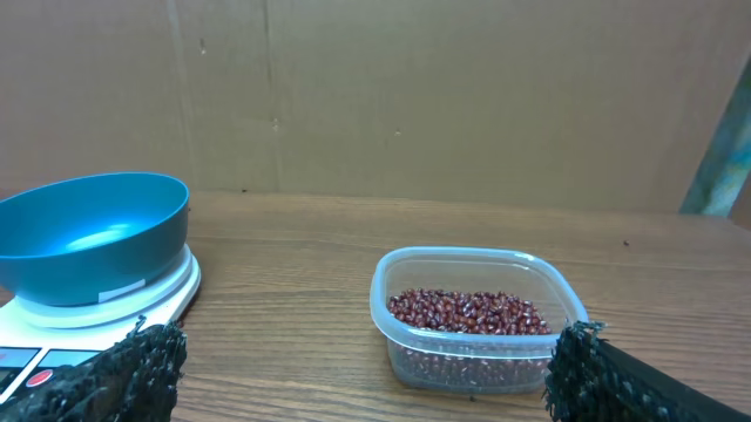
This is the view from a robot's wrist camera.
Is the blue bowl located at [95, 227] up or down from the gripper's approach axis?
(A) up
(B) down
B

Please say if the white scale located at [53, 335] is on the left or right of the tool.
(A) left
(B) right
A

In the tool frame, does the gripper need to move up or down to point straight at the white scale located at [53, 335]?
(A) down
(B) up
A

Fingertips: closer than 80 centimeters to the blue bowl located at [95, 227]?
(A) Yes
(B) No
A

